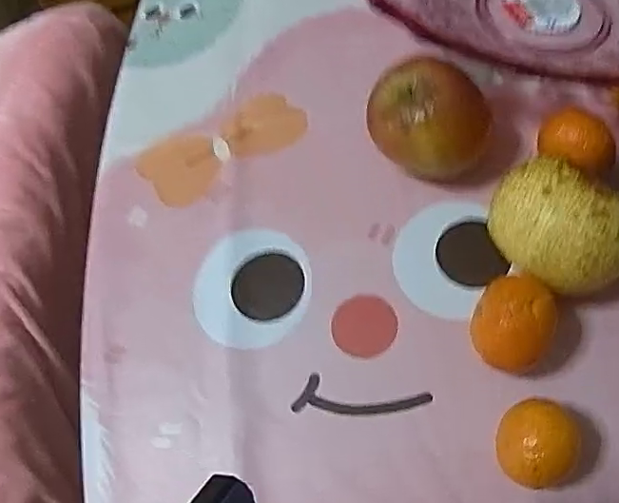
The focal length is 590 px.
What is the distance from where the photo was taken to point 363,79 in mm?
371

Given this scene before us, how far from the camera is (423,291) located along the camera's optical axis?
0.300 meters

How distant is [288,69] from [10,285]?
14.01 inches

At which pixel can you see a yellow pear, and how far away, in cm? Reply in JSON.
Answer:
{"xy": [562, 224], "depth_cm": 24.1}

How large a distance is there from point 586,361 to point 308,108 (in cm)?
22.6

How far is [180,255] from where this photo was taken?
1.110 ft

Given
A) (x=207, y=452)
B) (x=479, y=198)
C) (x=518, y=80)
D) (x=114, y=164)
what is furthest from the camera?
(x=114, y=164)

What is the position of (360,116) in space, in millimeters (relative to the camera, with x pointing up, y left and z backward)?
(83, -29, -357)

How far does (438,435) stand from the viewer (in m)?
0.266

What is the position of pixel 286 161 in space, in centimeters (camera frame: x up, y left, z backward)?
(5.4, 1.5, -35.3)

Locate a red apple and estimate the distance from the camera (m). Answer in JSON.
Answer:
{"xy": [429, 115], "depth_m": 0.285}

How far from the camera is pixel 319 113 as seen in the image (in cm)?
36.4

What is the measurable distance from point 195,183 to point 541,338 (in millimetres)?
224

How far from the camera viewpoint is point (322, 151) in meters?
0.350

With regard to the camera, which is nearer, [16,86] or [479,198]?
[479,198]

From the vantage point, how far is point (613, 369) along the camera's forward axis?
26.1 centimetres

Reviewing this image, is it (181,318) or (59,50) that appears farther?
(59,50)

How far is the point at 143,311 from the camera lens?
328mm

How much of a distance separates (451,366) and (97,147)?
1.781ft
